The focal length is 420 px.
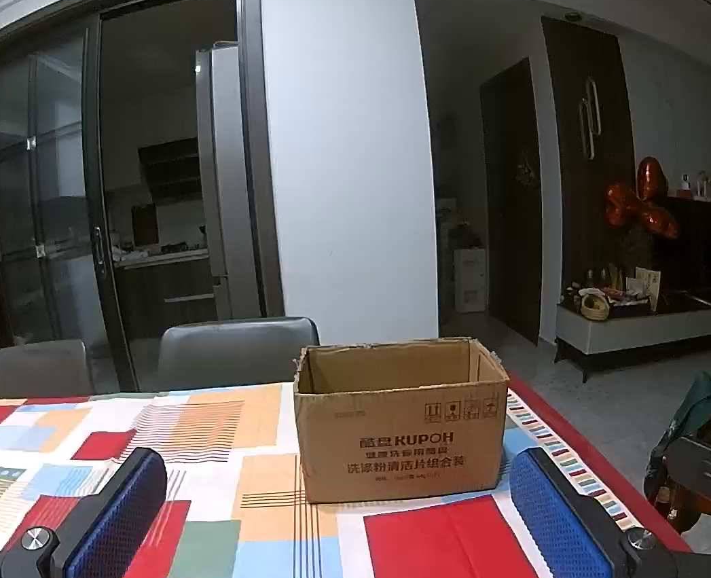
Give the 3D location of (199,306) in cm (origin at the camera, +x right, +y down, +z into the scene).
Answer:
(-135.3, 13.7, 346.8)

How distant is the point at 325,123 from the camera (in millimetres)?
1455

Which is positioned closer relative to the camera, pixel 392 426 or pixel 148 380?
pixel 392 426

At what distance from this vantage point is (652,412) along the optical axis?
178.8cm

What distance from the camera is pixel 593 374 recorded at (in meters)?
2.333

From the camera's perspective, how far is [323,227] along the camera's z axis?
1535 millimetres

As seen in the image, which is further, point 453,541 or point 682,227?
point 682,227

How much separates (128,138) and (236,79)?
2.434 m

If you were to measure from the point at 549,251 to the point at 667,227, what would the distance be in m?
0.870

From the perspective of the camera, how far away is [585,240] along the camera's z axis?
245.4 centimetres

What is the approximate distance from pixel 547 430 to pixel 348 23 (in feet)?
4.967

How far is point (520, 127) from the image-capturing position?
2.816 meters

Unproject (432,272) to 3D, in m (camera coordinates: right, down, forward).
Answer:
(0.302, -0.066, 1.617)

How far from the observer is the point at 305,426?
1.395ft

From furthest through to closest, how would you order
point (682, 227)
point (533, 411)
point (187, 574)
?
point (682, 227) > point (533, 411) > point (187, 574)

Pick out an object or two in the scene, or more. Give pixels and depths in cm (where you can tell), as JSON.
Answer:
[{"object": "open brown cardboard box", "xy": [401, 424], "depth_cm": 42.6}, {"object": "dark glass sliding door", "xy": [58, 199]}]

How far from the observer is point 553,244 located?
258.7 centimetres

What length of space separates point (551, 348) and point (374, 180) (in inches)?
76.95
